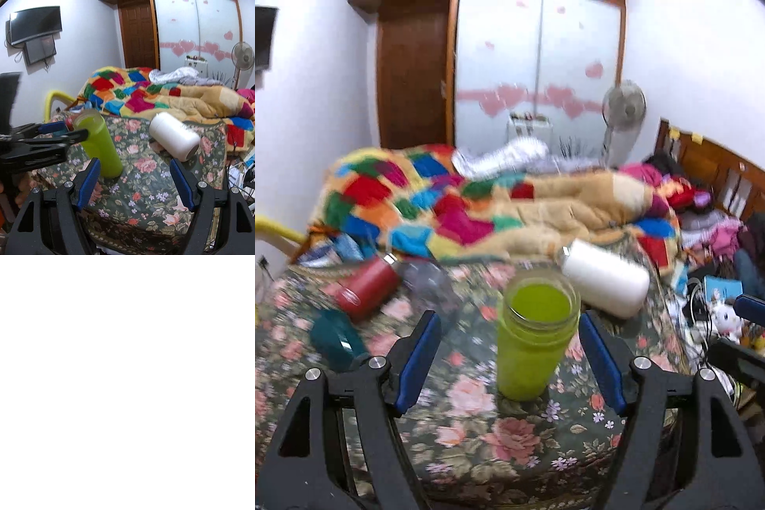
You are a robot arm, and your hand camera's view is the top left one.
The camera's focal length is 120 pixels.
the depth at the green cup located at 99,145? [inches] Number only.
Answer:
8.2
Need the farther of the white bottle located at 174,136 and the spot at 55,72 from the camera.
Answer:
spot at 55,72
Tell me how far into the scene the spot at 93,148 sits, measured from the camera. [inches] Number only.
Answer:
8.3
